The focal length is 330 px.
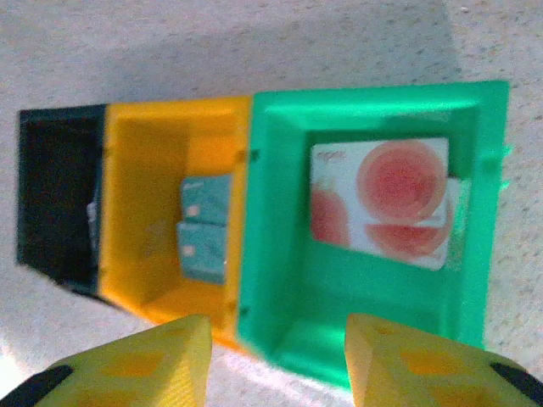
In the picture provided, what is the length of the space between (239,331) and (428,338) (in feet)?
0.453

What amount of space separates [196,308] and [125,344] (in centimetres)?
20.3

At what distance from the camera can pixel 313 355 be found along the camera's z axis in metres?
0.217

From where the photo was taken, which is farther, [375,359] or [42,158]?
[42,158]

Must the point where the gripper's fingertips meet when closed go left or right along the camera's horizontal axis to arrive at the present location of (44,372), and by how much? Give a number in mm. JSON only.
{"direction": "left", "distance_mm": 44}

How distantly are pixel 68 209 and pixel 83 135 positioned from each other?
76 mm

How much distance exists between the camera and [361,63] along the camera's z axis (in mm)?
234

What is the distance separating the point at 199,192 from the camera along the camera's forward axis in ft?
0.939

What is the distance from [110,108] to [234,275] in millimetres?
151

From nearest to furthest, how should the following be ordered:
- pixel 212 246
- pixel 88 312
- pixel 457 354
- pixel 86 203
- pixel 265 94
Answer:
pixel 457 354
pixel 265 94
pixel 212 246
pixel 86 203
pixel 88 312

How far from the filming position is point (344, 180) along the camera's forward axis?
0.747 ft

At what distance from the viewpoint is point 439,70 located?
0.212 meters

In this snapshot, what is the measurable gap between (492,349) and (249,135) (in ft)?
0.651

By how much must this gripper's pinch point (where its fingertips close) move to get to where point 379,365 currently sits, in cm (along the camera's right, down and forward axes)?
(2.0, -0.3, -2.8)

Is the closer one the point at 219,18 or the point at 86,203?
the point at 219,18

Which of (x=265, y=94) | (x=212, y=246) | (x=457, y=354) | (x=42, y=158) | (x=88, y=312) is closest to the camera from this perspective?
(x=457, y=354)

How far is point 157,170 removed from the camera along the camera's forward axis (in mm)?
272

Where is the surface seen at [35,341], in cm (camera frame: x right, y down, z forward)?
(-31.4, 17.8, 43.5)

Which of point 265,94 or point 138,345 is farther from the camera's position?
point 265,94

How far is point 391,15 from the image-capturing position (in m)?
0.224

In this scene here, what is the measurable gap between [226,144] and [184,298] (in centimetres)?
13.5

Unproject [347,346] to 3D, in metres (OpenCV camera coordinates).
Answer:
(0.020, 0.038, 0.090)

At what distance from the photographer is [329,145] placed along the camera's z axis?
0.758ft

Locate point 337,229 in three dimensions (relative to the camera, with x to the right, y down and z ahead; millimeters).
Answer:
(45, 16, 232)

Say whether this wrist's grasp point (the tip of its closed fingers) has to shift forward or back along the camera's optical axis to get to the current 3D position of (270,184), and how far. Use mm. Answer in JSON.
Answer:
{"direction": "forward", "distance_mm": 99}

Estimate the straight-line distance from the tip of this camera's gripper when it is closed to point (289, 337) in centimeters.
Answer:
15.4

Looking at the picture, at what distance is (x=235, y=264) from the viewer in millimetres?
193
